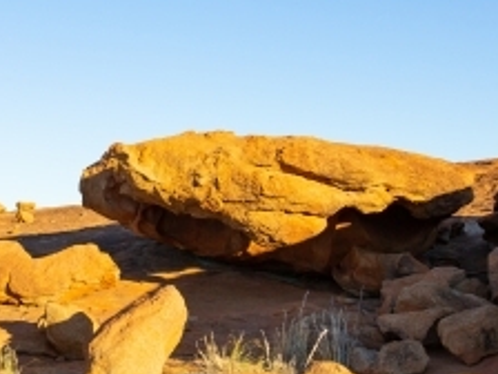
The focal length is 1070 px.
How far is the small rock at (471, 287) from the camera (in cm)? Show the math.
Edge pixels: (453, 286), (489, 298)
Actual size: about 36.9 cm
Apparent size = sqrt((489 - 453)^2 + (298 - 286)^2) = 38 px
Distance from the camera = focal length * actual size / apparent size = 1070 * 36.9 / 38 = 1039.0 cm
